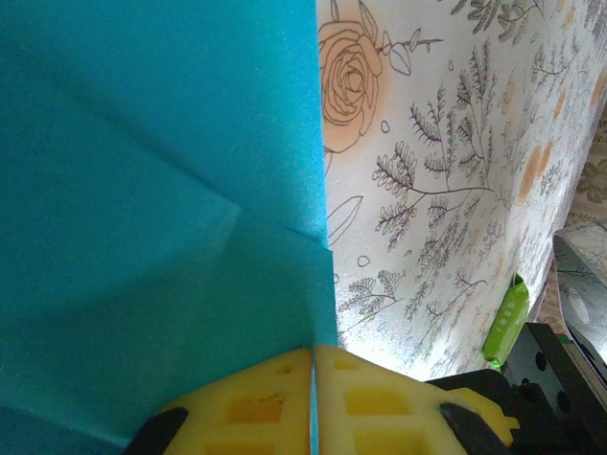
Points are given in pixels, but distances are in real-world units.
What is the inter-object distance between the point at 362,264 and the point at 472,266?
122 mm

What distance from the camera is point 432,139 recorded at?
11.7 centimetres

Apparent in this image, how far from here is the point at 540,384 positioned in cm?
13.1

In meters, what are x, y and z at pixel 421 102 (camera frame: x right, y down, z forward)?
(0.033, -0.035, 0.104)

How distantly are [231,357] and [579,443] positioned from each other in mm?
110

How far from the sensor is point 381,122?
9.2cm

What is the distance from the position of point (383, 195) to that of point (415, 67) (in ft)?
0.113

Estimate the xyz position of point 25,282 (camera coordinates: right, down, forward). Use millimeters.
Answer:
(-33, 7, 45)

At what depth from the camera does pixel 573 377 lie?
12.3 centimetres

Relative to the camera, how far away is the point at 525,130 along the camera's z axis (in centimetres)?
20.5

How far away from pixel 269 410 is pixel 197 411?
0.50 inches

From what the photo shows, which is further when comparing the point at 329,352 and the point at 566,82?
the point at 566,82

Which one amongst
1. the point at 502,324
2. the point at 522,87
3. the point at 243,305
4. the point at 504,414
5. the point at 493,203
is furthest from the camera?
the point at 502,324

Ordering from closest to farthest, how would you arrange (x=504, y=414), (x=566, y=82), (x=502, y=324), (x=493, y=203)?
(x=504, y=414), (x=493, y=203), (x=566, y=82), (x=502, y=324)

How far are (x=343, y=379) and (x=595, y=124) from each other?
21.64 inches

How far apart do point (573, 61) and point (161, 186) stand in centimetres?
29.9

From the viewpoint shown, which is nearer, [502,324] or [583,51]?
[583,51]

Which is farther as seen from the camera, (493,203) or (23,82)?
(493,203)

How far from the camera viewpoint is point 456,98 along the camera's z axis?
0.399ft

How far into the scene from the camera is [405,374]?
16.8cm

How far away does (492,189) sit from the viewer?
0.188m

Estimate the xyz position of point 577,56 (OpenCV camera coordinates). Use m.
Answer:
(0.187, -0.117, 0.252)

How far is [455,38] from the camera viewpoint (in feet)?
0.358
